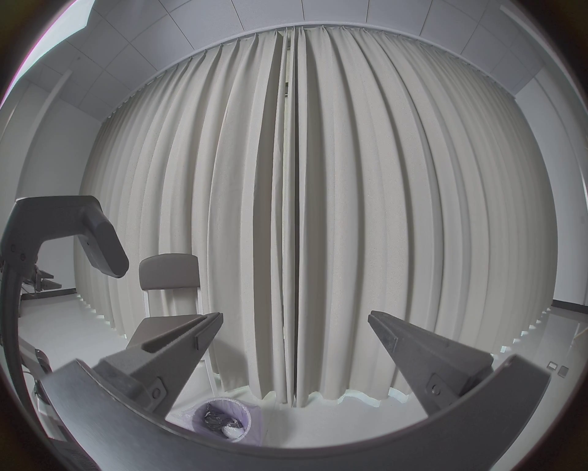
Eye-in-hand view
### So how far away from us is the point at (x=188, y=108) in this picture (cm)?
Around 87.3 cm.

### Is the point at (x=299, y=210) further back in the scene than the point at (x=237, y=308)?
No.

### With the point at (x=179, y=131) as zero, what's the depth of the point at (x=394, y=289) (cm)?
Around -30.9 cm.

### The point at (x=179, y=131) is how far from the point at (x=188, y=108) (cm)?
Around 22.1 cm.

